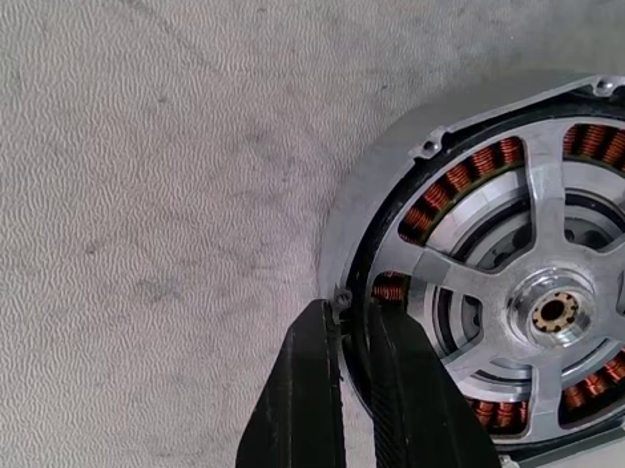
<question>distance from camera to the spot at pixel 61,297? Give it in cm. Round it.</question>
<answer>It's 11 centimeters away.</answer>
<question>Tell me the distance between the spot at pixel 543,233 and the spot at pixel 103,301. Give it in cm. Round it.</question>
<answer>Somewhere around 9 centimeters.</answer>
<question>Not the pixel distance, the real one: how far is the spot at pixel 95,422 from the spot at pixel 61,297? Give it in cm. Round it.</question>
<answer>About 3 centimeters, straight-line.</answer>
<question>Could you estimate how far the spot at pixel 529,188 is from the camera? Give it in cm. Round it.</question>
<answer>Its depth is about 10 centimeters.</answer>
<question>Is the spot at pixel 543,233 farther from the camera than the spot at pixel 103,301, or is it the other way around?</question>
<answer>The spot at pixel 103,301 is the more distant one.</answer>
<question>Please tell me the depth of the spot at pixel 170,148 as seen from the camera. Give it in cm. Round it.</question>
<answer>Somewhere near 11 centimeters.</answer>
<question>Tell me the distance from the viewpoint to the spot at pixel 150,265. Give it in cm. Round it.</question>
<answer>About 12 centimeters from the camera.</answer>
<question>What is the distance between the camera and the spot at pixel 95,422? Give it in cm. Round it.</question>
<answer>Approximately 13 centimeters.</answer>
